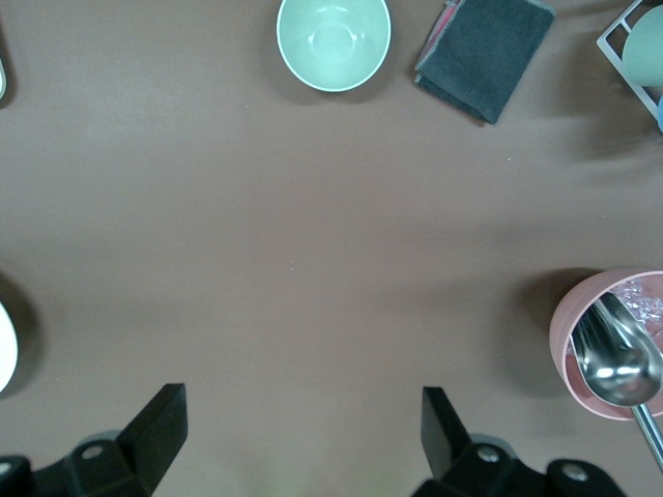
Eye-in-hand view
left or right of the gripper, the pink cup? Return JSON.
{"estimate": "right"}
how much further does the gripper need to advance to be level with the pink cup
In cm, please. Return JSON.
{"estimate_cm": 31.7}
